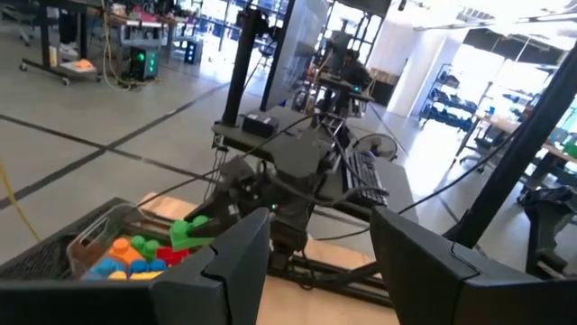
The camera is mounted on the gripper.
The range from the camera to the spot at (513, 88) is 4.59 metres.
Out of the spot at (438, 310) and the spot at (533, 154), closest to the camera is the spot at (438, 310).
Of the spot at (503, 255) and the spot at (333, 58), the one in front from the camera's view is the spot at (503, 255).
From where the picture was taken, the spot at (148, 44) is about 4.44 metres away.
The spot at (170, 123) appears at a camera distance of 3.38 metres.
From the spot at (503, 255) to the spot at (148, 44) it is 5.30 metres.
